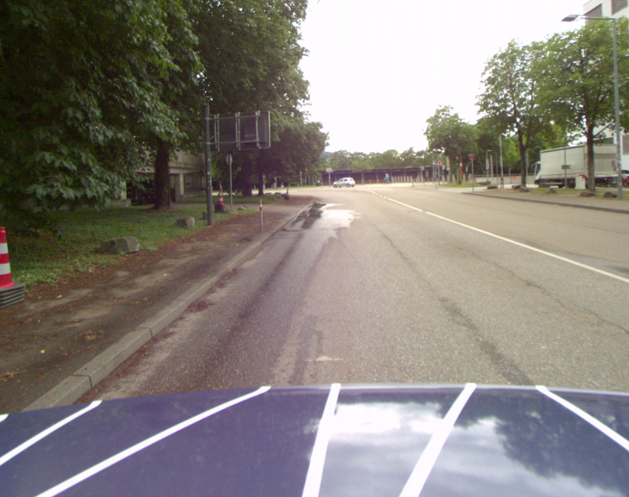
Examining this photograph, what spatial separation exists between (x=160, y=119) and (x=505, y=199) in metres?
20.8

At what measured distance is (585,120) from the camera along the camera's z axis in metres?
22.2

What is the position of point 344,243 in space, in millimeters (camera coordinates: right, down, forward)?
(821, -180, 10904)

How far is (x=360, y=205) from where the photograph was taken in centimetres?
2596

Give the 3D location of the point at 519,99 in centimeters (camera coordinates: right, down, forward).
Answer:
(1393, -1006, 2505)

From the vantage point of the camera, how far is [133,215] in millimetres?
16421

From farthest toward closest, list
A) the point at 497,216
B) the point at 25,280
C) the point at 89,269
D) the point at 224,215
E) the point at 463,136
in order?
the point at 463,136, the point at 224,215, the point at 497,216, the point at 89,269, the point at 25,280

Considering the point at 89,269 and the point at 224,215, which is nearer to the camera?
the point at 89,269

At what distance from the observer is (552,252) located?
27.5 feet

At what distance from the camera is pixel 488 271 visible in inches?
283

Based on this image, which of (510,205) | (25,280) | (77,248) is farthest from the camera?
(510,205)

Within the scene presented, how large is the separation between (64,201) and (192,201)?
2401 centimetres

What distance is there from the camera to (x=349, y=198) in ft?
116

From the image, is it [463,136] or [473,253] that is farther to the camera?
[463,136]

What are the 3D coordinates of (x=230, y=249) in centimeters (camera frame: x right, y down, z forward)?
(-201, -3, 998)

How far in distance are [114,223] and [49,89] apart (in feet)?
27.4

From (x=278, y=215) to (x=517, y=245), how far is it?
1273 centimetres

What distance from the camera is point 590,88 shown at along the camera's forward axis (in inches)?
733

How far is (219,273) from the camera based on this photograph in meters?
7.51

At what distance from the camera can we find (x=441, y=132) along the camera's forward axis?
44164 mm

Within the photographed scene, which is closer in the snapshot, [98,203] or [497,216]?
[98,203]

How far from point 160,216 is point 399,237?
957 centimetres

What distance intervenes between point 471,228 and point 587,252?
14.4 feet
